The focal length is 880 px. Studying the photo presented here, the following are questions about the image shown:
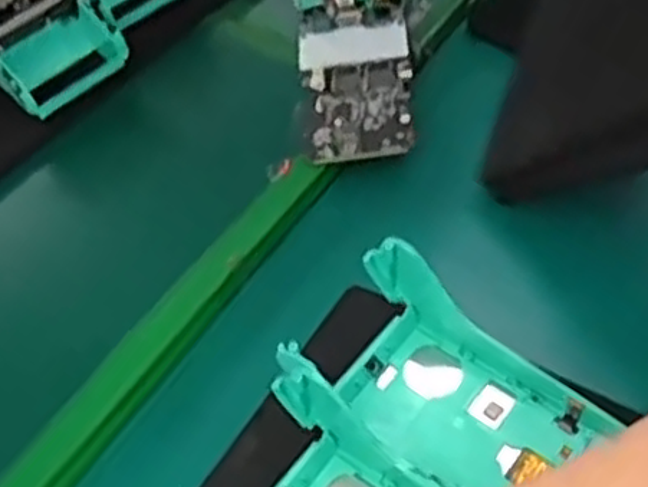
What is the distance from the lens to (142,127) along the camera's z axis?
57.1 centimetres

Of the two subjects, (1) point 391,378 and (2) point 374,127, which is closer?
(1) point 391,378

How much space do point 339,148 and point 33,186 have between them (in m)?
0.196

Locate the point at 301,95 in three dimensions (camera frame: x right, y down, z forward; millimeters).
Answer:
(-13, -89, 545)

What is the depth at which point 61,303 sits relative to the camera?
1.839 feet

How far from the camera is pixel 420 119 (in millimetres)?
513

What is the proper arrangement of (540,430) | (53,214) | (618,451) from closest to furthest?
(618,451) < (540,430) < (53,214)

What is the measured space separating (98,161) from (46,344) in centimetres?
11.8

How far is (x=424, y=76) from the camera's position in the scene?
53.3cm

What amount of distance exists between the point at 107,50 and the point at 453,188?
0.731ft

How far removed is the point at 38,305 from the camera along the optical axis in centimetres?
55.8

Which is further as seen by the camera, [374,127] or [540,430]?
[374,127]

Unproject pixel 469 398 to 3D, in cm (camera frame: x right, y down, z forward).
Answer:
(6.9, 7.4, 41.2)

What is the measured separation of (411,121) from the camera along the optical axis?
513mm

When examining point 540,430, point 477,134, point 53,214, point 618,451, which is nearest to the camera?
point 618,451

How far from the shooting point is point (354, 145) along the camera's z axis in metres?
0.510

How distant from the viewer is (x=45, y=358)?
556 millimetres

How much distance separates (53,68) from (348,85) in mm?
171

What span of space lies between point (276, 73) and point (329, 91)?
4.6cm

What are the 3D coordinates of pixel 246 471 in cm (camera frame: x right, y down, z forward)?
(-3.5, 10.5, 40.1)

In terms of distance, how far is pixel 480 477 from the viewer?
0.379 metres

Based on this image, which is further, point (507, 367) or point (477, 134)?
point (477, 134)

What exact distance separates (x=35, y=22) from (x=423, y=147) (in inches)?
9.47
